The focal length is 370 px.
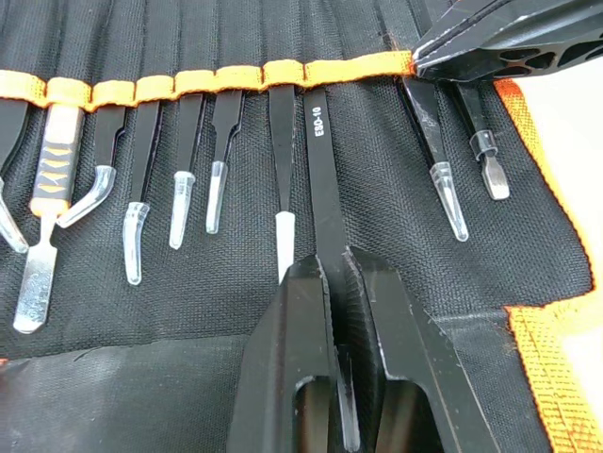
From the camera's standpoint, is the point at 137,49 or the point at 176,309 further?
the point at 137,49

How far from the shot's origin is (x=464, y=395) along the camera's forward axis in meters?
0.055

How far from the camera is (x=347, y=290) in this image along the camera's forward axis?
0.293ft

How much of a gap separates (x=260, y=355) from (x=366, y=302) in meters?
0.022

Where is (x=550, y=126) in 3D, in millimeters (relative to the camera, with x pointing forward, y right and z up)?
(134, 91, 36)

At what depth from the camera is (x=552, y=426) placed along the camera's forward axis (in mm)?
90

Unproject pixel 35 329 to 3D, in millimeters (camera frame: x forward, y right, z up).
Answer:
(106, -77, -30)

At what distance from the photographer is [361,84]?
0.455ft

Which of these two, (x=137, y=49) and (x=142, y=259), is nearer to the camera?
(x=142, y=259)

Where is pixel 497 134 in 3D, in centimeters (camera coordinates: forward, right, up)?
(12.9, 6.9, 3.2)

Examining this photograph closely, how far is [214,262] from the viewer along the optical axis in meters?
0.114

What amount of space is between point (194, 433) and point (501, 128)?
13.6cm

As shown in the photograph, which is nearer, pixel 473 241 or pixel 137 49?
pixel 473 241

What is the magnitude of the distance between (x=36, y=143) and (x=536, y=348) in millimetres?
170

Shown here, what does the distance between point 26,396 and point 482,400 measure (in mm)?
120

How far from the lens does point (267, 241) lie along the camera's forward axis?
0.117 metres

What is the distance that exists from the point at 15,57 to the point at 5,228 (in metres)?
0.069

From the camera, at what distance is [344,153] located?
125mm

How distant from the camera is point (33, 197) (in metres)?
0.117

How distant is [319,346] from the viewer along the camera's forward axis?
6.1 cm

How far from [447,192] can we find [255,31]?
106 mm
